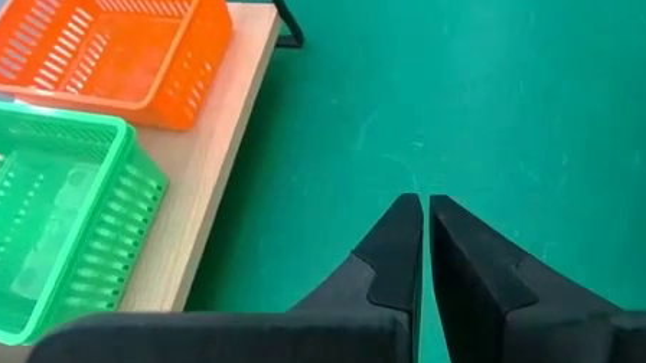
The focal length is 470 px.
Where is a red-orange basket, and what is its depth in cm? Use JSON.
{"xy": [104, 43], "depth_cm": 36.4}
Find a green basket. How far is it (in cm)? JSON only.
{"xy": [42, 183], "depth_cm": 31.2}
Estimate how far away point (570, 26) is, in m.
0.342
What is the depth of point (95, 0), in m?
0.357
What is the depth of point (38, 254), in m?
0.292
